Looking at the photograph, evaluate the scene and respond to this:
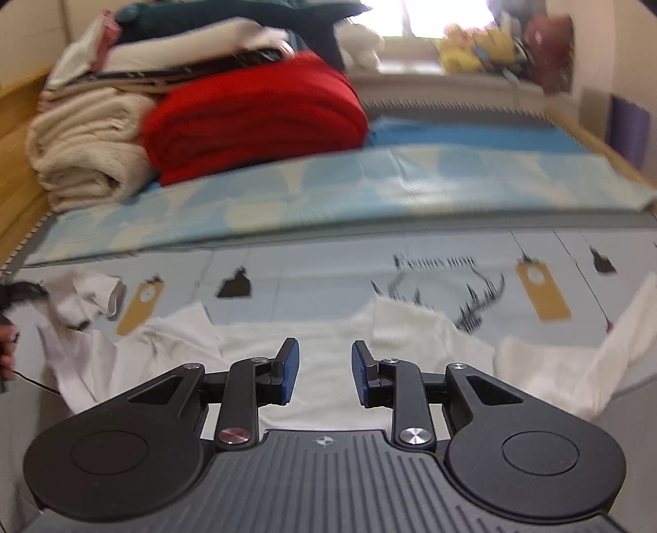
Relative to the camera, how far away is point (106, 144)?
65.0 centimetres

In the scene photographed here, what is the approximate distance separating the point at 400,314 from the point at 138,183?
77.5 cm

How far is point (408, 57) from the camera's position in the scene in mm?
1231

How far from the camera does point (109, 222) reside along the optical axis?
66.5cm

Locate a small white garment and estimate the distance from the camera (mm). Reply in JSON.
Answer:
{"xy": [329, 349], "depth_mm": 344}

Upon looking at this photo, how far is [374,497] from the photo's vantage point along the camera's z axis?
0.041 meters

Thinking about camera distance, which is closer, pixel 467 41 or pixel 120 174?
pixel 120 174

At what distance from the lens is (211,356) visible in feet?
1.127

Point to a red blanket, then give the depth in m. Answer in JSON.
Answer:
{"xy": [254, 115], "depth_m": 0.605}

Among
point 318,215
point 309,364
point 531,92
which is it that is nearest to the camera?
point 309,364

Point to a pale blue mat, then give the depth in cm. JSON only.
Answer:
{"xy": [329, 192], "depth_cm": 57.8}

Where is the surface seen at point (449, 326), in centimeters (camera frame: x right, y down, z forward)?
(14.0, 5.8, 32.6)

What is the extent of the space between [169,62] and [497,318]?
91.4 cm

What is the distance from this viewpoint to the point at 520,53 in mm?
826

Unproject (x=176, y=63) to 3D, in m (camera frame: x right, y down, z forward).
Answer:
(-0.391, -0.556, 0.595)

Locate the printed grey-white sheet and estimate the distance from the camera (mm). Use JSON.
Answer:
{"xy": [312, 270], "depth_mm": 443}

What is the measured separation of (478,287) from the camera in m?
0.379

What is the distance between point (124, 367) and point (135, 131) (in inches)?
26.07

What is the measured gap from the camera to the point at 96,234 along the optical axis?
0.630 meters

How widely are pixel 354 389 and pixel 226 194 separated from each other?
20.22 inches

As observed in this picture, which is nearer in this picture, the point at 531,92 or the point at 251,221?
the point at 251,221
